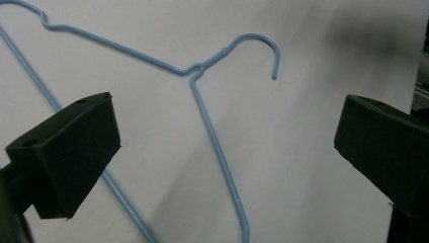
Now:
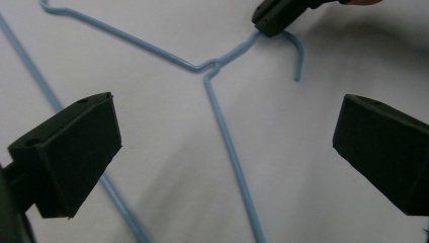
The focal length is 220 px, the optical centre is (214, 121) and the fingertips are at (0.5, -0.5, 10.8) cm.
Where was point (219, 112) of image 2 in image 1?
[204, 111]
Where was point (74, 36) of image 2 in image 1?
[72, 49]
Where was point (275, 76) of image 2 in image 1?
[255, 76]
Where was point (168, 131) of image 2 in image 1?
[159, 129]
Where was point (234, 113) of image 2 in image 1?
[219, 113]
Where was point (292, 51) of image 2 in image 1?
[270, 54]
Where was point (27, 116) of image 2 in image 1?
[32, 120]
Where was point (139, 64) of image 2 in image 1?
[131, 70]
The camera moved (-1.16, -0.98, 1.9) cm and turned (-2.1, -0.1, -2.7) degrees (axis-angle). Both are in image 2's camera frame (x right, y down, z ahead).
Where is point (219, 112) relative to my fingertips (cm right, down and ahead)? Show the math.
Same point in image 1: (204, 111)
Lens distortion: small
Corrected for the turn = (204, 111) rotated by (2.1, 0.1, 2.7) degrees = (205, 102)
Shift in x = 205 − 219 = -14 px
Pixels from centre = 205 − 214 = -9 px
Depth = (focal length × move right − pixels from centre × move ahead) / shift = (220 × (-1.16) − (-9) × 1.9) / (-14) = (-255.2 − (-17.1)) / (-14) = -238.1 / (-14) = 17.0 cm
Right of the camera = (x − centre x) × depth / focal length = (219 − 214) × 17.0 / 220 = 0.4 cm
Down from the camera = (y − centre y) × depth / focal length = (112 − 121) × 17.0 / 220 = -0.7 cm
Offset = (right, down, depth) − fingertips = (0.4, -0.7, 17.0) − (0.5, -0.5, 10.8) = (-0.1, -0.2, 6.2) cm
If I closed now, would that point be between the fingertips? no
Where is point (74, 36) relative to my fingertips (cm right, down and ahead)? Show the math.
Same point in image 1: (72, 49)
Lens distortion: small
Corrected for the turn = (72, 49) rotated by (2.1, 0.1, 2.7) degrees = (74, 33)
Shift in y = 33 − 36 = -3 px, too small to triangulate
Depth ≈ 18.5 cm
Right of the camera = (x − centre x) × depth / focal length = (74 − 214) × 18.5 / 220 = -11.8 cm
Down from the camera = (y − centre y) × depth / focal length = (36 − 121) × 18.5 / 220 = -7.1 cm
Offset = (right, down, depth) − fingertips = (-11.8, -7.1, 18.5) − (0.5, -0.5, 10.8) = (-12.3, -6.6, 7.7) cm
If I closed now, would that point be between the fingertips? no
